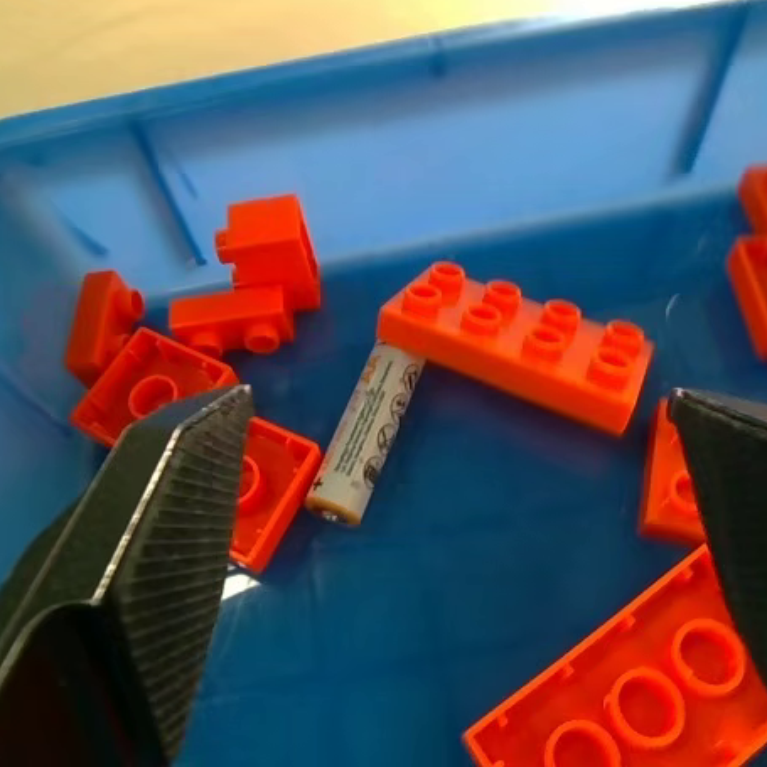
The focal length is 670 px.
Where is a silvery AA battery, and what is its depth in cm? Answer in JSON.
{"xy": [337, 496], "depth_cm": 14.6}
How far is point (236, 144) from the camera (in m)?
0.16
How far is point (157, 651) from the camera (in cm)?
6.4
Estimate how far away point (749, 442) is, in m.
0.08
